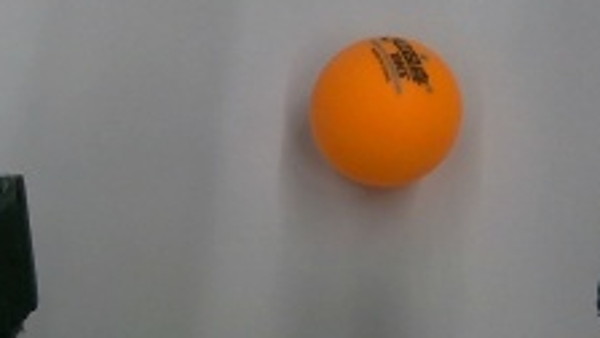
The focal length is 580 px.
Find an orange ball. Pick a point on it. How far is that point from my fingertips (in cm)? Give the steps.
Where the fingertips would meet: at (314, 197), depth: about 11.4 cm
Orange ball: at (384, 111), depth: about 14.0 cm
Ahead = object depth - fingertip depth = 14.0 - 11.4 = 2.6 cm
Right of the fingertips: about 1.9 cm
Down from the fingertips: about -1.9 cm
Straight-line distance = sqrt(ahead^2 + right^2 + down^2) = sqrt(2.6^2 + 1.9^2 + (-1.9)^2) = 3.7 cm
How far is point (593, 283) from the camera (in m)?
0.161
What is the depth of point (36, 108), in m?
0.197
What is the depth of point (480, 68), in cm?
17.9
